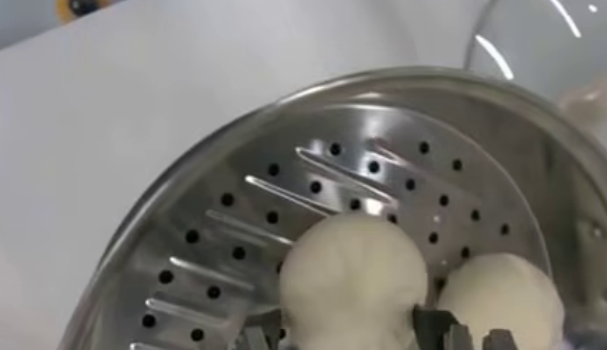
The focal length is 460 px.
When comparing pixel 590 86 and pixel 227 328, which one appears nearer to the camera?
pixel 227 328

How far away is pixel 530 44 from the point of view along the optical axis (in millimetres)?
455

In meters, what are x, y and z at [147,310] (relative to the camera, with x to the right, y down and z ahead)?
(-0.076, 0.066, 0.223)

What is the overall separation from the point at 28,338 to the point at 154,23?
252 millimetres

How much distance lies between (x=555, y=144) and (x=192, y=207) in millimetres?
195

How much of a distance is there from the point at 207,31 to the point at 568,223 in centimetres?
29.2

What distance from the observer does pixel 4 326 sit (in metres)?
0.34

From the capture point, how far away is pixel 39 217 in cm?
34.2

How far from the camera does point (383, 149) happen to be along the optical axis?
0.845 feet

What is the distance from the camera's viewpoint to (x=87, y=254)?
1.148 ft

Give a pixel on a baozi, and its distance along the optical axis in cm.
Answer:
(353,277), 22.9 cm

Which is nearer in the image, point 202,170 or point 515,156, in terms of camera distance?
point 202,170

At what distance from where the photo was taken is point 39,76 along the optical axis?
34.3cm

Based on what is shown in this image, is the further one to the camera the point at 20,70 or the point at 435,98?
the point at 20,70

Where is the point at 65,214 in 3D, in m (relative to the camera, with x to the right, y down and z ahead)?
(-0.175, 0.030, 0.346)

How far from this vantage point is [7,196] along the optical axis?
1.103 feet

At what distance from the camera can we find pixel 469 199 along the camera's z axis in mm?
274

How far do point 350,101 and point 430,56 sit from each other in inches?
8.41
